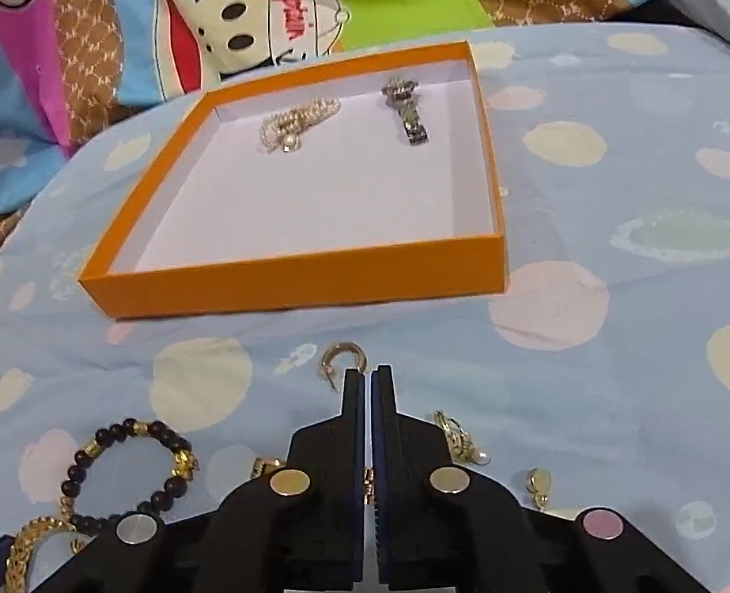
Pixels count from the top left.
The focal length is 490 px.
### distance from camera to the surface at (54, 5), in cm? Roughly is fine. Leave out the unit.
47

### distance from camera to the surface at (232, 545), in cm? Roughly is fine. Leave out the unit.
6

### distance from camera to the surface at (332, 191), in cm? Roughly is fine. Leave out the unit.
27

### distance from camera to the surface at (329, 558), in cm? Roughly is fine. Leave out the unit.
7

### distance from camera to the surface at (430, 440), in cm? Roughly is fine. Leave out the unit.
9

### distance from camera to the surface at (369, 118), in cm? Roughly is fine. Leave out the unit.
32

